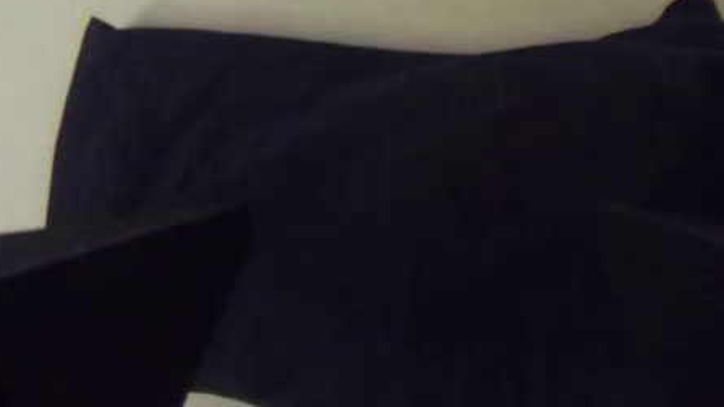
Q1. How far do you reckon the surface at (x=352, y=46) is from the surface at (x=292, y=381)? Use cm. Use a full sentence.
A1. Taking depth into account, the surface at (x=352, y=46) and the surface at (x=292, y=381) are 13.6 centimetres apart.

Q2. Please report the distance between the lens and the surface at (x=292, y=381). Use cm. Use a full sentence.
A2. The distance from the camera to the surface at (x=292, y=381) is 21.3 centimetres.

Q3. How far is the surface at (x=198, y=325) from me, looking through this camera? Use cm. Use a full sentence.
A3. In this image, the depth of the surface at (x=198, y=325) is roughly 9.0 centimetres.

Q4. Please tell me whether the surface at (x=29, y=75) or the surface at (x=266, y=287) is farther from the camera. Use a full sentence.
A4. Between the surface at (x=29, y=75) and the surface at (x=266, y=287), the more distant from the lens is the surface at (x=29, y=75).

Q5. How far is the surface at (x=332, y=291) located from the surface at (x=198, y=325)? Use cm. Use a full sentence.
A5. Taking depth into account, the surface at (x=332, y=291) and the surface at (x=198, y=325) are 12.2 centimetres apart.

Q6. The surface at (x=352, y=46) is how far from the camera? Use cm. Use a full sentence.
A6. From where the picture was taken, the surface at (x=352, y=46) is about 21.6 centimetres away.

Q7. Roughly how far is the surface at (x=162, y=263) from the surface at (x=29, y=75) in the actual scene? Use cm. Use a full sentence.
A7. As the crow flies, the surface at (x=162, y=263) to the surface at (x=29, y=75) is 25.6 centimetres.

